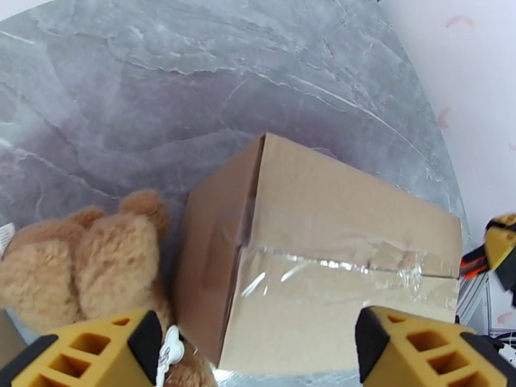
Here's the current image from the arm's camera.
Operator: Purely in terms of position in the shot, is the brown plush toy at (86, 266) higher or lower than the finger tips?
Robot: In the shot, the brown plush toy at (86, 266) appears higher than the finger tips.
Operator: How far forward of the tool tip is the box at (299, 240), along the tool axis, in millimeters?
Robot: About 69 mm.
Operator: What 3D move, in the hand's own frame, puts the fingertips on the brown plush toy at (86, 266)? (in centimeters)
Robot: Move the gripper 9.9 cm left, 2.6 cm down and 4.5 cm forward.
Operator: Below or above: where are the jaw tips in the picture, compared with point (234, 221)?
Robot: The jaw tips appear below point (234, 221) in the picture.
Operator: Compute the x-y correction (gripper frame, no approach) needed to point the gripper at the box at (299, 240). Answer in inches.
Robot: The alignment correction needed for the box at (299, 240) in the tool frame is 0.7 in right and 0.9 in down.
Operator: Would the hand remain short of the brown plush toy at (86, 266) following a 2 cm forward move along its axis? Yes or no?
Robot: yes
